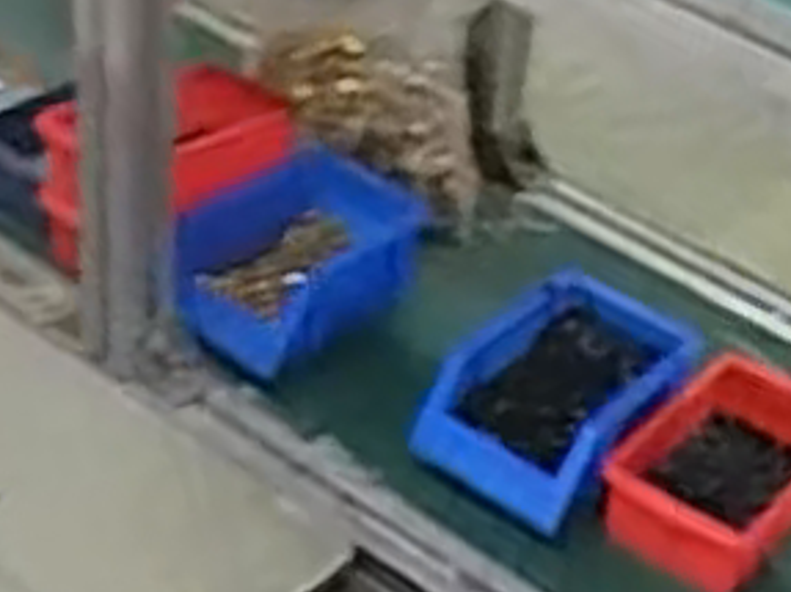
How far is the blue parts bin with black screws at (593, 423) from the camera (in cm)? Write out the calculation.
Opposite edges: (630, 297), (468, 495)
Real size ~ 15.3 cm
Size in the image = sqrt((630 - 468)**2 + (495 - 297)**2) = 256 px
Focal length ~ 1880 px
Distance = focal length * real size / size in the image = 1880 * 15.3 / 256 = 112.4 cm
